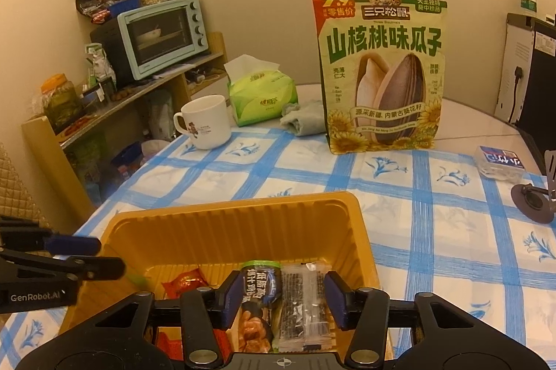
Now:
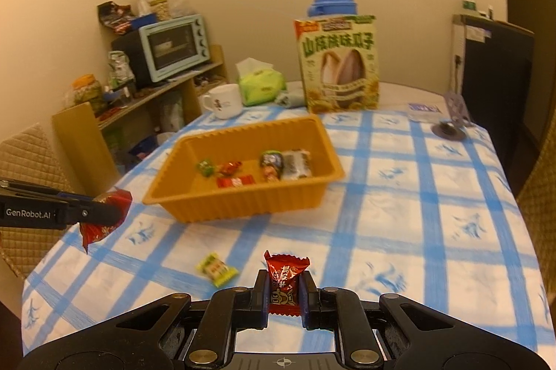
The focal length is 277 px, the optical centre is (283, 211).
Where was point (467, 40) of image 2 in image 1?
[535, 51]
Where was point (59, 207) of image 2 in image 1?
moved
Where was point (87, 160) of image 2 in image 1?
[58, 179]
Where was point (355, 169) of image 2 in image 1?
hidden
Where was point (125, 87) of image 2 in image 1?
[99, 89]
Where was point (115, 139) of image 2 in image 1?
[96, 146]
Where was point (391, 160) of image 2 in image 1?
[467, 282]
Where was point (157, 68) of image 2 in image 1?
[140, 63]
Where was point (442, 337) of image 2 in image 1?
on the gripper
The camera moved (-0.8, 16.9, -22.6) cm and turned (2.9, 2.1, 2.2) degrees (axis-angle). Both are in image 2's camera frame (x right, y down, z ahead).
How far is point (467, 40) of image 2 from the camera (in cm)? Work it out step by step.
In image 1: (535, 51)
Lens distortion: too large to triangulate
Estimated depth ≈ 66.0 cm
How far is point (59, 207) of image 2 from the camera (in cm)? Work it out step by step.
In image 1: it moved, so can't triangulate
Estimated depth ≈ 14.3 cm
